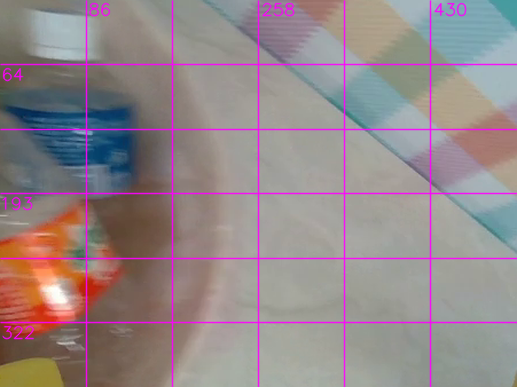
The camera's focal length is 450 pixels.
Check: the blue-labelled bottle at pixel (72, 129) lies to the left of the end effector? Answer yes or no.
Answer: yes
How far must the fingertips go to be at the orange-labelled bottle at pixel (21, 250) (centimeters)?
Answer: 13.0 centimeters
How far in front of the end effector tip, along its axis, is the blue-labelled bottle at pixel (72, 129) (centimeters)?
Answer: 14.2 centimeters
